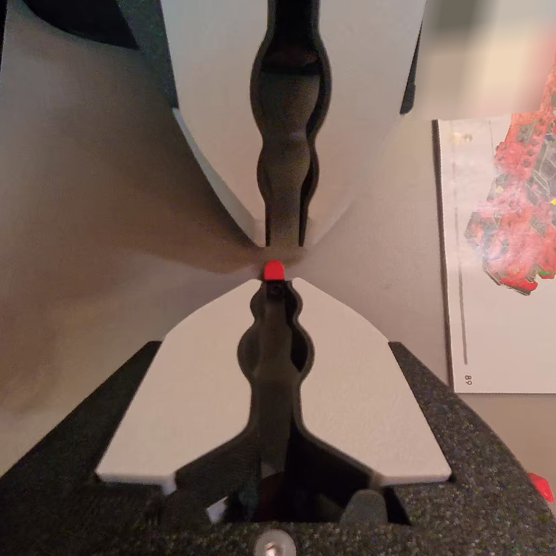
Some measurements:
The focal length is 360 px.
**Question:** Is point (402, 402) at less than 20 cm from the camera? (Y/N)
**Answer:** Y

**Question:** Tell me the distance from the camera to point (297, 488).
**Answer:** Judging by eye, point (297, 488) is 13.0 cm from the camera.

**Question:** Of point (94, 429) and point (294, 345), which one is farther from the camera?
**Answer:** Of the two, point (294, 345) and point (94, 429), the farther is point (294, 345).

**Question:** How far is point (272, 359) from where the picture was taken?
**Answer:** The distance between the lens and point (272, 359) is 14.1 cm.

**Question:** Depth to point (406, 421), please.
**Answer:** Seen from the camera, point (406, 421) lies at a depth of 7.1 cm.

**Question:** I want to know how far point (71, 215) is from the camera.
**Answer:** From the lens, point (71, 215) is about 15.7 cm away.

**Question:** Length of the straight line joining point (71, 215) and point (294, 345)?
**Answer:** The segment joining point (71, 215) and point (294, 345) has a length of 11.6 cm.

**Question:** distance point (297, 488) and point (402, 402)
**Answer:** Point (402, 402) lies at a distance from point (297, 488) of about 7.8 cm.

